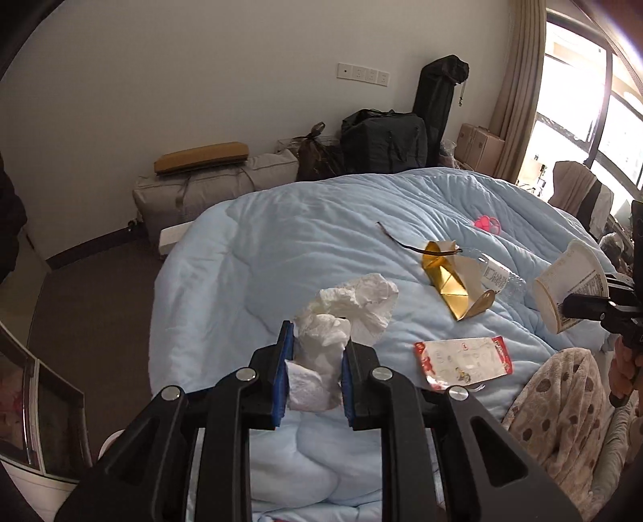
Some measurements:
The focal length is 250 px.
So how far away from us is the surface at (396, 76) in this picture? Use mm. 1073 millimeters.
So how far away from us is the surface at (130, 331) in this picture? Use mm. 763 millimeters.
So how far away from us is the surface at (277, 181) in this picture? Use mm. 947 millimeters.
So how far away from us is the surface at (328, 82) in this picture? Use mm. 997 millimeters.
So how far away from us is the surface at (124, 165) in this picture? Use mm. 836 millimeters.
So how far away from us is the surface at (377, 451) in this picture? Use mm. 213 millimeters.
